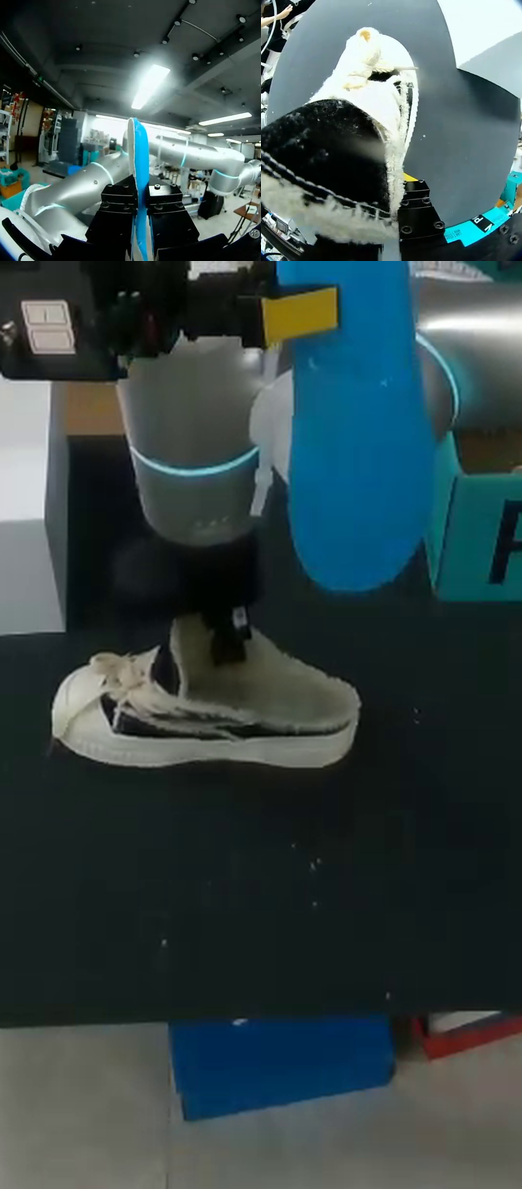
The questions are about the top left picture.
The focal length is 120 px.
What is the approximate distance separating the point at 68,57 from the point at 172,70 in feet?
8.602

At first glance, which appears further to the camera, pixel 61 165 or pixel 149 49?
pixel 149 49

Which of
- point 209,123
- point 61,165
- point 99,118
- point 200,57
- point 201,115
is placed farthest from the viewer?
point 99,118

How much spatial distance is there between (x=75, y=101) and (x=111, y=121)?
1.834m

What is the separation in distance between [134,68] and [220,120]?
9.859 ft

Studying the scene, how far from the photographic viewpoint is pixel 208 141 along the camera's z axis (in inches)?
197.02

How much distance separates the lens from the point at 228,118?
8.094 feet

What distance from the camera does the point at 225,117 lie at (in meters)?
2.514

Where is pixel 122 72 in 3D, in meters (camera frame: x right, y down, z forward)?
(-0.229, -1.376, 2.490)

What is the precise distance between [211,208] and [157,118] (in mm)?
4111

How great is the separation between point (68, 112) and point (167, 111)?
4.355 meters

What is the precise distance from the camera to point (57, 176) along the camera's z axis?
1199mm

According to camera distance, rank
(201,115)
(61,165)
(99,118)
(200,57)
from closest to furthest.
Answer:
1. (61,165)
2. (200,57)
3. (201,115)
4. (99,118)

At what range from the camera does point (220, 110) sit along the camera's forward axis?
301.4 cm

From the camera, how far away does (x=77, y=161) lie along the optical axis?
1.686 meters

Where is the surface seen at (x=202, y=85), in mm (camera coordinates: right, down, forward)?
(1849, -1212, 2419)

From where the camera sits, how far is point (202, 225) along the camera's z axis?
114.2 centimetres

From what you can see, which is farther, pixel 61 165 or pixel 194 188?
pixel 194 188

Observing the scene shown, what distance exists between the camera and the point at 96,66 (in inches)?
92.38

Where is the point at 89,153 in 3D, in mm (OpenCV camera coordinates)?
(-707, 386, 1852)

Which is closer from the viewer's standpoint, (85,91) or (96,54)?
(96,54)

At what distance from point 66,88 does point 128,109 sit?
9.024 feet

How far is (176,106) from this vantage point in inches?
153.58
